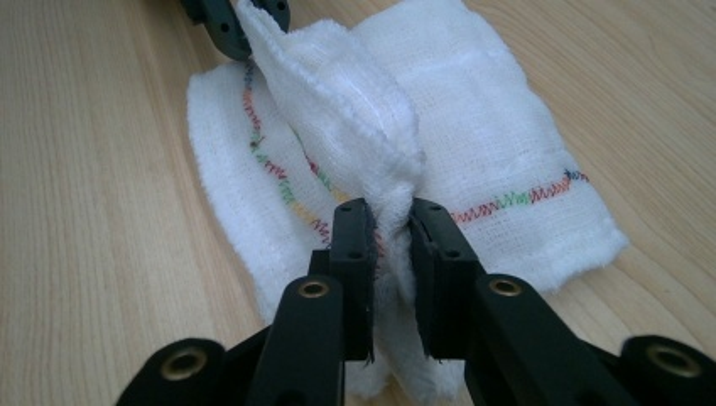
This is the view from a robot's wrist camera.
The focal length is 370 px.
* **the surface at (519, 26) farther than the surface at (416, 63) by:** 68 mm
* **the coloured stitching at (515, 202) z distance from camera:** 129 mm
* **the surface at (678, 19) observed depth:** 226 mm
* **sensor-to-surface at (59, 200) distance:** 144 mm
